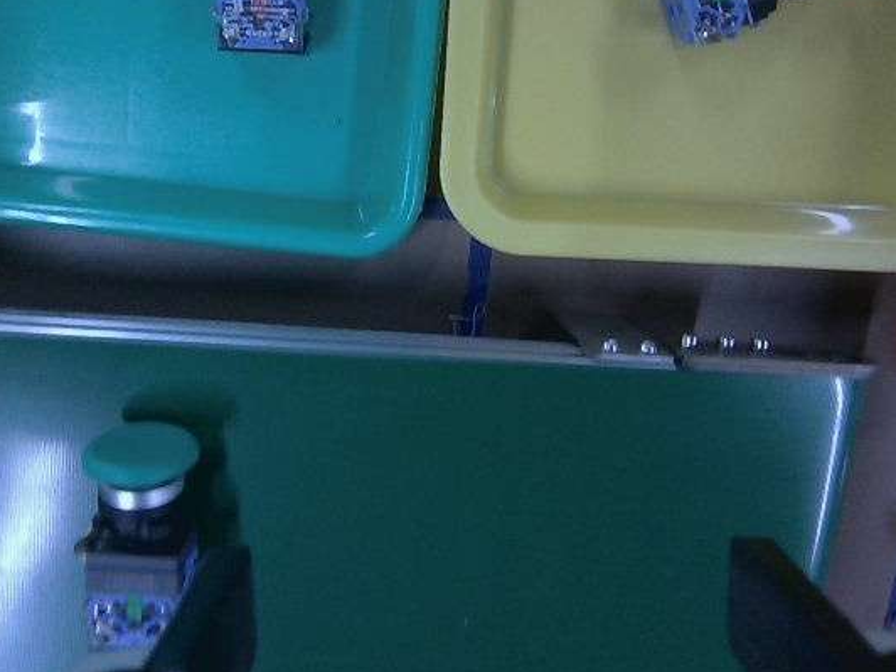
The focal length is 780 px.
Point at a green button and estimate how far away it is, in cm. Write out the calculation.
Pixel: (138, 453)
Edge pixels: (83, 456), (197, 456)
Apparent size = 197 − 83 = 114 px
Physical size ≈ 3.8 cm
Depth = focal length × physical size ÷ apparent size = 780 × 3.8 ÷ 114 = 26.0 cm
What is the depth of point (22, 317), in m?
0.283
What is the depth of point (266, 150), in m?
0.332
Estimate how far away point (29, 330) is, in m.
0.275
